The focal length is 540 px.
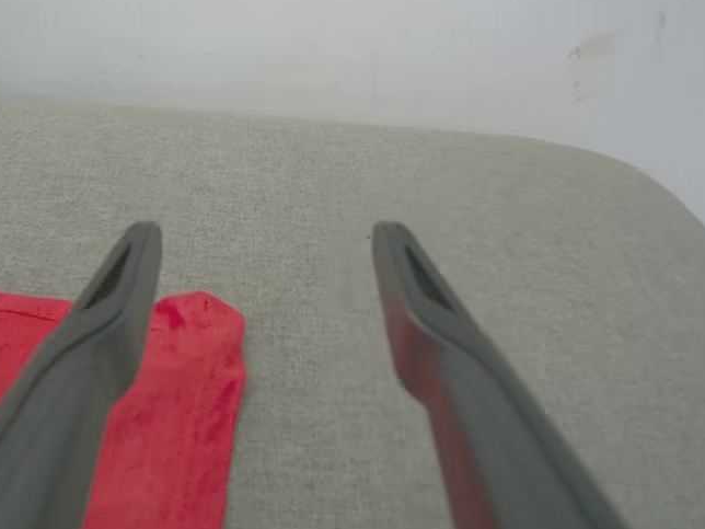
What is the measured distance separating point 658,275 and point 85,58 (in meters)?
0.500

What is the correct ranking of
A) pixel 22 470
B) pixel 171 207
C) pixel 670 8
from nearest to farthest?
1. pixel 22 470
2. pixel 171 207
3. pixel 670 8

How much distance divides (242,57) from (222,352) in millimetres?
378

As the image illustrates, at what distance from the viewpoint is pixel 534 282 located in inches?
11.57

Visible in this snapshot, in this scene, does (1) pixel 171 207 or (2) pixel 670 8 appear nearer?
(1) pixel 171 207

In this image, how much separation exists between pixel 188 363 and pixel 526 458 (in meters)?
0.157

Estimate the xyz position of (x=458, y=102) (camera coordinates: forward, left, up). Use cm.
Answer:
(55.4, -10.6, 16.6)

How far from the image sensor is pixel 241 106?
53.2 centimetres

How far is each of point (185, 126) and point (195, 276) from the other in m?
0.155

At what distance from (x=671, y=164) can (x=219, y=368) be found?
0.602 metres

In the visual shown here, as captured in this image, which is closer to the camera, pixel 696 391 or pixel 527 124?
pixel 696 391

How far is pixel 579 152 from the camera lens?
436mm

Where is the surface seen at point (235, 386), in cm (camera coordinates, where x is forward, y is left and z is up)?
(20.2, 4.4, -4.5)

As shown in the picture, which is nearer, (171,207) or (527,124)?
(171,207)

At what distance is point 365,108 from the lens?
0.548 meters

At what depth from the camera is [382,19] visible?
485mm

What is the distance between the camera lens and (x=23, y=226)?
242 millimetres

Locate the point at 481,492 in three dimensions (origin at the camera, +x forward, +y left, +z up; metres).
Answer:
(0.067, -0.014, -0.026)

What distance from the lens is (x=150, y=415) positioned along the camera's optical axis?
0.617 feet

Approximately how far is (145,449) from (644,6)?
549mm

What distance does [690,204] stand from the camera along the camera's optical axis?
674 mm

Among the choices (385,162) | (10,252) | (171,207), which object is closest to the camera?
(10,252)

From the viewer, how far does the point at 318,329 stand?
238mm
